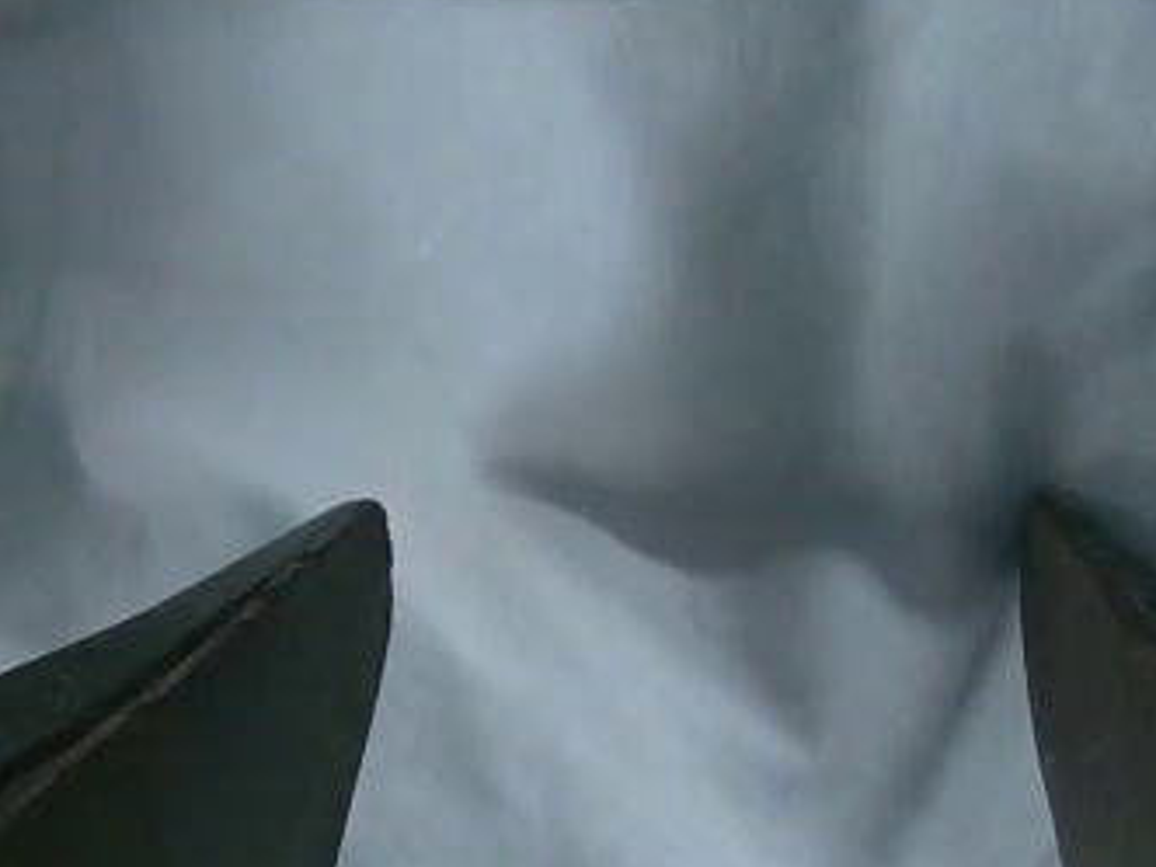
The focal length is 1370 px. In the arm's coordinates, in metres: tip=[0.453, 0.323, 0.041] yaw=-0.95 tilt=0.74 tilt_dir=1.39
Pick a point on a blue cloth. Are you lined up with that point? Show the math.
Blue cloth: at (694, 67)
Spot straight below the gripper: (734, 511)
Gap right in the image ≈ -0.007 m
Gap up in the image ≈ 0.048 m
Image right, in the arm's axes = (cos(yaw), sin(yaw)) = (cos(-0.95), sin(-0.95)) = (0.582, -0.813)
Image up, in the arm's axes = (-sin(yaw), cos(yaw)) = (0.813, 0.582)
Move = gap right · image right + gap up · image up = -0.007 · (0.582, -0.813) + 0.048 · (0.813, 0.582) = (0.035, 0.034) m
Target = tip + move = (0.453, 0.323) + (0.035, 0.034) = (0.488, 0.357) m
Distance to move = √(0.035² + 0.034²) = 0.049 m
Lined up (within 0.02 m)? 0.049 ≥ 0.02, so no
